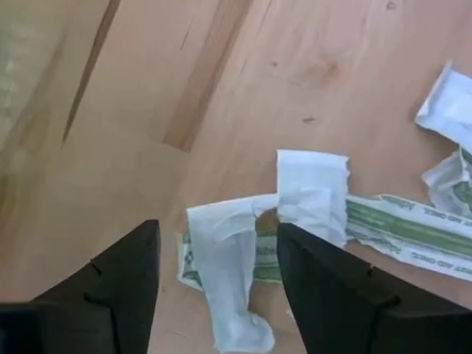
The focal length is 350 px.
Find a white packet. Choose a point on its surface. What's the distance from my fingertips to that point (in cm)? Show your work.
Where the fingertips would meet: at (222, 236), depth ≈ 11.0 cm
White packet: at (313, 172), depth ≈ 11.9 cm
Forward = object depth − fingertip depth = 11.9 − 11.0 = 0.9 cm
Right of the fingertips ≈ 3.2 cm
Down from the fingertips ≈ -2.0 cm
Straight-line distance = √(forward² + right² + down²) = √(0.9² + 3.2² + (-2.0)²) = 3.9 cm
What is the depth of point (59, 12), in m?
0.123
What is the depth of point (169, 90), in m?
0.122
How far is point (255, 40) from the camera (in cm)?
12.0
